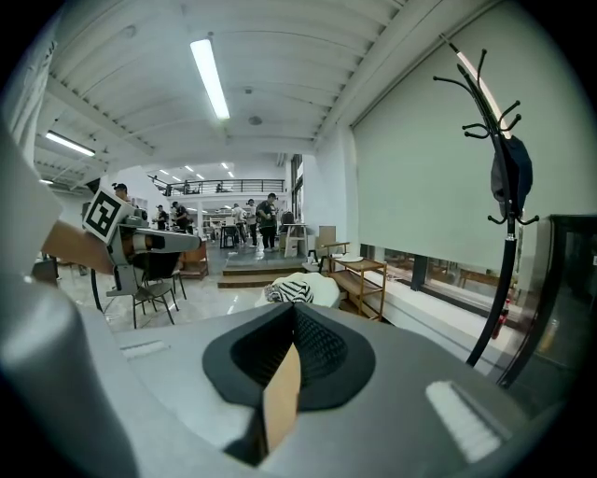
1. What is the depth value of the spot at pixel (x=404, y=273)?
1340 millimeters
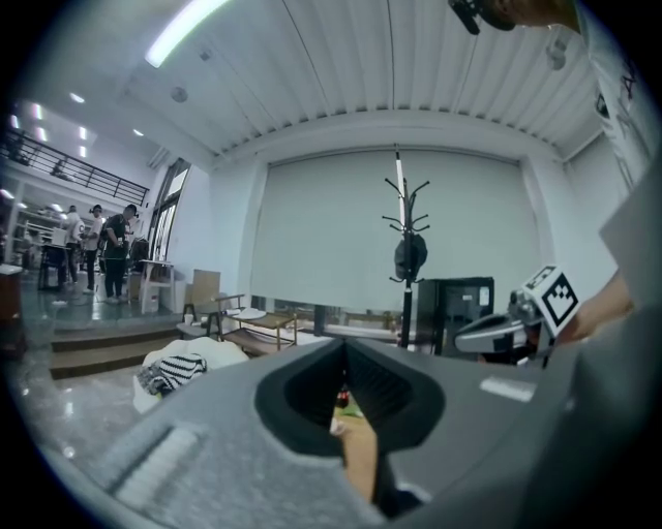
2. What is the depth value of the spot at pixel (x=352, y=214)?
1556 millimeters
